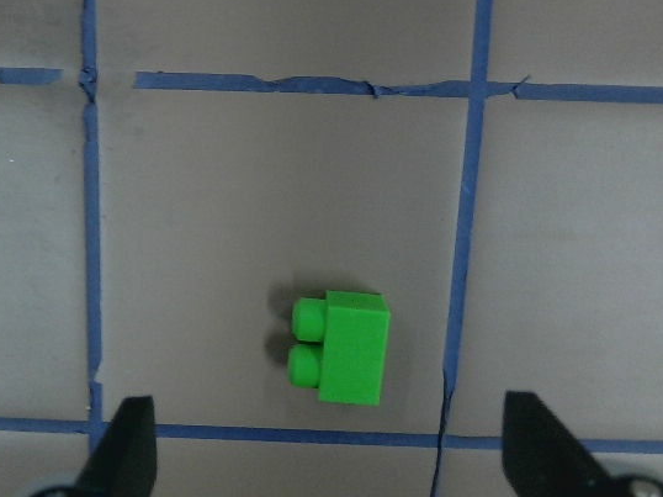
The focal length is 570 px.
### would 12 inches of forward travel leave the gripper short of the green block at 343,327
Nope.

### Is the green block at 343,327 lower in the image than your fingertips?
Nope.

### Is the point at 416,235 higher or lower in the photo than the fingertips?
Higher.

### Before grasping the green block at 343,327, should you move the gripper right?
Yep.

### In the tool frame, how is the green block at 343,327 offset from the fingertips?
0.9 inches right, 1.6 inches down, 7.2 inches forward.

